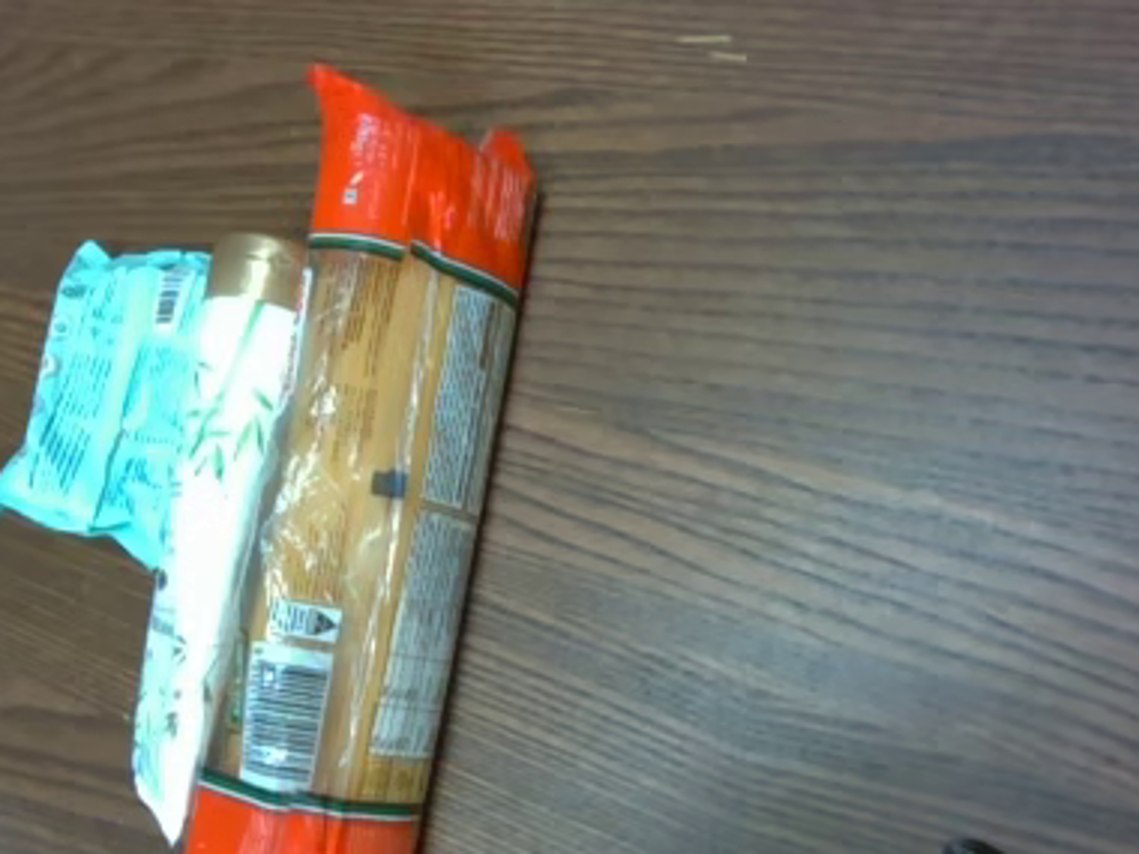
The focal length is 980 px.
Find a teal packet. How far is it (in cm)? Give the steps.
Pixel: (82, 480)
Edges: (74, 533), (143, 257)
Apparent size = √((143 - 74)² + (533 - 257)²) = 284 px
True size ≈ 11.8 cm
Depth = focal length × true size / apparent size = 980 × 11.8 / 284 = 40.7 cm
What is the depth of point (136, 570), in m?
0.403
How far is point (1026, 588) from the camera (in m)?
0.284
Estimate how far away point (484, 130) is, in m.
0.375
